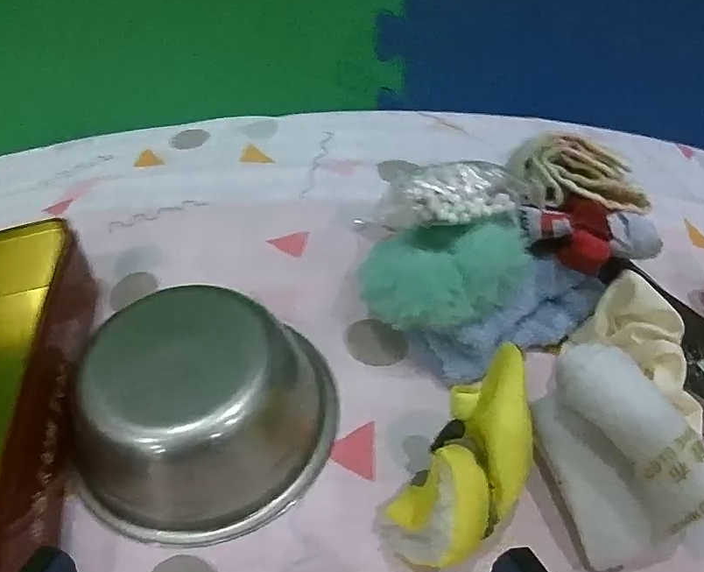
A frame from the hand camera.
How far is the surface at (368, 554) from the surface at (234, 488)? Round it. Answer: approx. 2 inches
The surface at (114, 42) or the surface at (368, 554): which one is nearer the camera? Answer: the surface at (368, 554)
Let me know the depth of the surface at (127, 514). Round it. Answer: approx. 7 inches
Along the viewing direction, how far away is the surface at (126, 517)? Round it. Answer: approx. 7 inches
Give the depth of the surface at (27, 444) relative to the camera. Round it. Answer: approx. 7 inches
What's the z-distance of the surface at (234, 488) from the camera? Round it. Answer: approx. 8 inches
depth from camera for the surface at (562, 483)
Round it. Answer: approx. 8 inches
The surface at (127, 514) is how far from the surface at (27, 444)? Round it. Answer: approx. 2 inches
